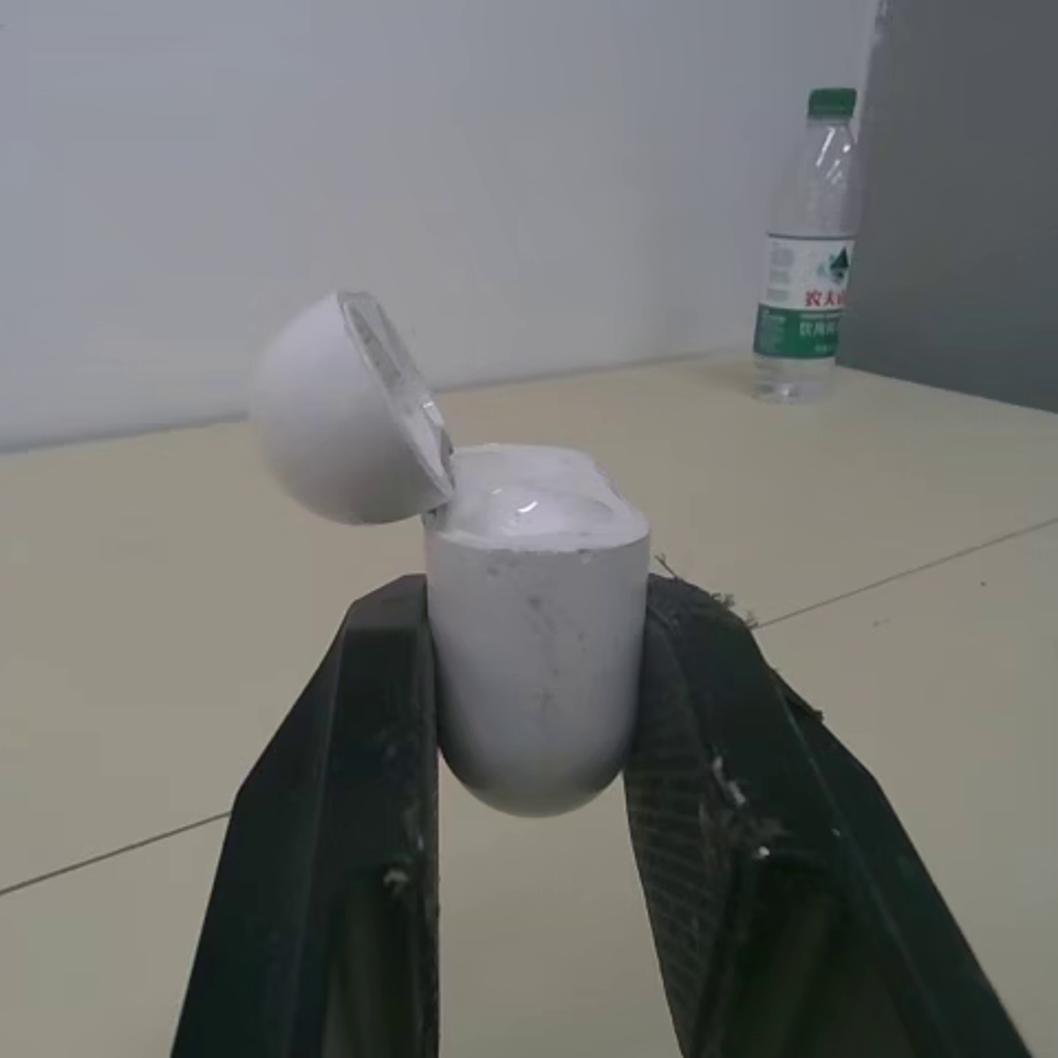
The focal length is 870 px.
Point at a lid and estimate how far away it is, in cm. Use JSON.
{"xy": [351, 435], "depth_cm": 7.3}
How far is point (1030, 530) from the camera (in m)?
0.476
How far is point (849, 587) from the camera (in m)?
0.409
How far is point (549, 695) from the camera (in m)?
0.075
